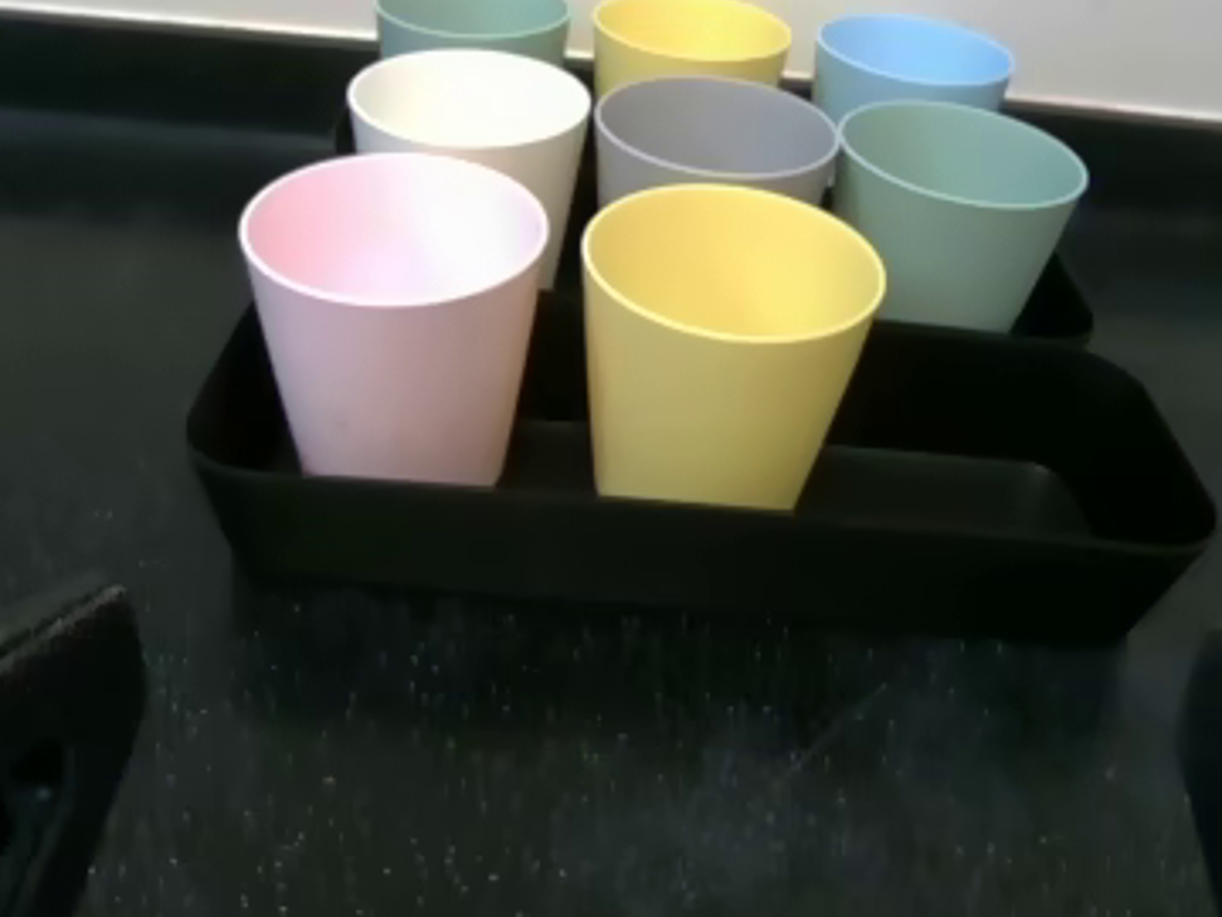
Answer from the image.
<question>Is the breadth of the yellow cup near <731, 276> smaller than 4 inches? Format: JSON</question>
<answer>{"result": true}</answer>
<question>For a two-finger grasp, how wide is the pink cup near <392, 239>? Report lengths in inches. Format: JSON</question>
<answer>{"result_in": 2.6}</answer>
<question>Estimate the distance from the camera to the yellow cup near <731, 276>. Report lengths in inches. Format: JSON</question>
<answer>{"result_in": 12.4}</answer>
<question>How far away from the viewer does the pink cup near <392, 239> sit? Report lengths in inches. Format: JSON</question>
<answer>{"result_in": 12.3}</answer>
